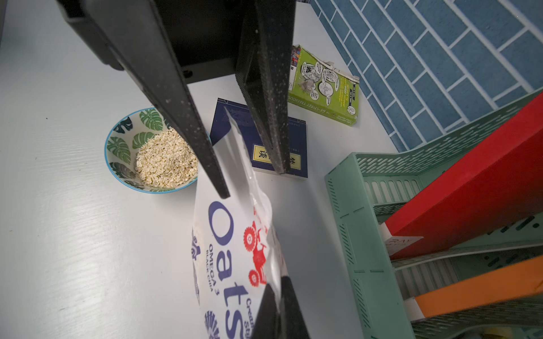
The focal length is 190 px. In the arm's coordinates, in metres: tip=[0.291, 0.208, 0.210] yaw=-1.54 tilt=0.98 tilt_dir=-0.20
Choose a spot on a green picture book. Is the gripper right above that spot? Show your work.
Green picture book: pixel (323, 87)
Going straight down, the gripper lands at: (229, 282)
Gap right in the image: about 0.169 m
Gap up in the image: about 0.380 m
Image right, in the arm's axes = (cos(yaw), sin(yaw)) = (cos(-1.54), sin(-1.54)) = (0.031, -1.000)
Image up, in the arm's axes = (-sin(yaw), cos(yaw)) = (1.000, 0.031)
Move = gap right * image right + gap up * image up = 0.169 * (0.031, -1.000) + 0.380 * (1.000, 0.031) = (0.385, -0.157) m
New position = tip + move = (0.291, 0.208) + (0.385, -0.157) = (0.676, 0.051) m
Length of the move = sqrt(0.385^2 + (-0.157)^2) = 0.416 m
Lined up (within 0.02 m)? 0.416 >= 0.02, so no
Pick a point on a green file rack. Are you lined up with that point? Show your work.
Green file rack: pixel (367, 220)
Going straight down, the gripper lands at: (229, 282)
Gap right in the image: about 0.178 m
Gap up in the image: about 0.076 m
Image right, in the arm's axes = (cos(yaw), sin(yaw)) = (cos(-1.54), sin(-1.54)) = (0.031, -1.000)
Image up, in the arm's axes = (-sin(yaw), cos(yaw)) = (1.000, 0.031)
Move = gap right * image right + gap up * image up = 0.178 * (0.031, -1.000) + 0.076 * (1.000, 0.031) = (0.082, -0.176) m
New position = tip + move = (0.291, 0.208) + (0.082, -0.176) = (0.373, 0.032) m
Length of the move = sqrt(0.082^2 + (-0.176)^2) = 0.194 m
Lined up (within 0.02 m)? 0.194 >= 0.02, so no
